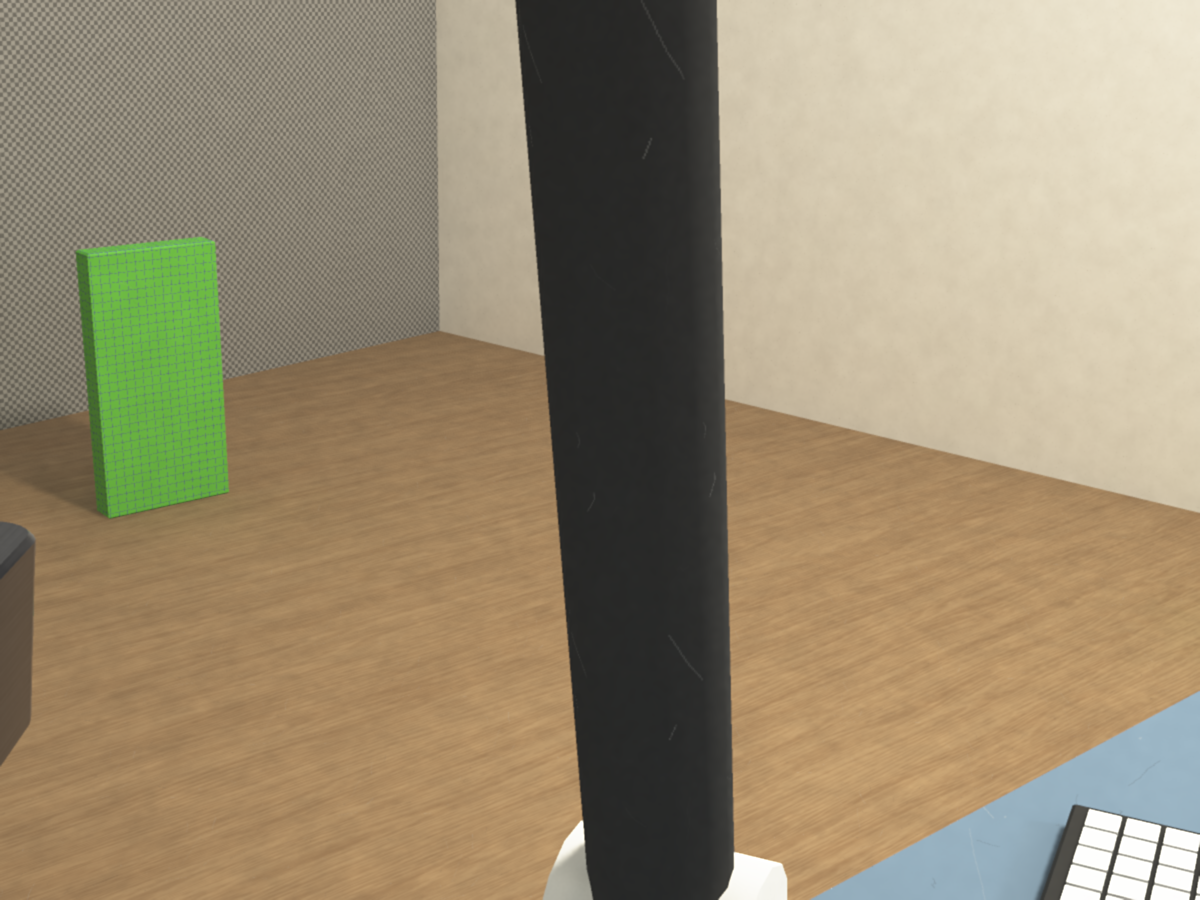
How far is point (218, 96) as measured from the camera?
4.23 m

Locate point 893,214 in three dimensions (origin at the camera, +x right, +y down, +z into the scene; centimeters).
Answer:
(74.0, -59.4, 388.6)

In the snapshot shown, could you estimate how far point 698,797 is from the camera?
47.1 centimetres

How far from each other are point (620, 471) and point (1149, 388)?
11.117ft

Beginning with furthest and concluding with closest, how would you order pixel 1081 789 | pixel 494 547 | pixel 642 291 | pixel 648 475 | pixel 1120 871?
pixel 494 547 → pixel 1081 789 → pixel 1120 871 → pixel 648 475 → pixel 642 291

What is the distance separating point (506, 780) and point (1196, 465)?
197.4 centimetres

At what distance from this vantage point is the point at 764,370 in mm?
4253

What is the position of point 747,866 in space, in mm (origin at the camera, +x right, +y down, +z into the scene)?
(49, 138, 512)

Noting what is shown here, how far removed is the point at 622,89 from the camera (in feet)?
1.19

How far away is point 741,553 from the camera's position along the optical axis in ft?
10.63

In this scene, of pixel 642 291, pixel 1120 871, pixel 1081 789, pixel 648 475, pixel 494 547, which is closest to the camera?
pixel 642 291

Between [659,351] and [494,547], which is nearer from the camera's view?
[659,351]

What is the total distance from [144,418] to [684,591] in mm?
3082

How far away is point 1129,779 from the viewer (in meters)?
0.86

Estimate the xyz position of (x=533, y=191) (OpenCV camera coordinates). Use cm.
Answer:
(-1.7, -6.6, 39.5)

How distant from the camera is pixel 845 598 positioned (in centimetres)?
302.3

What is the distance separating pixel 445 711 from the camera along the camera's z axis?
2539 millimetres

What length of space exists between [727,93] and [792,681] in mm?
1992

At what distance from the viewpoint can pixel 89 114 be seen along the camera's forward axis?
12.937 ft

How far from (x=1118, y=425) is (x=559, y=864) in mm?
3347

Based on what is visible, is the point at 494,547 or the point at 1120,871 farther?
the point at 494,547

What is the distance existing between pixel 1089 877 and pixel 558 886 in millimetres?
340

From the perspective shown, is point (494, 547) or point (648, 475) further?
point (494, 547)
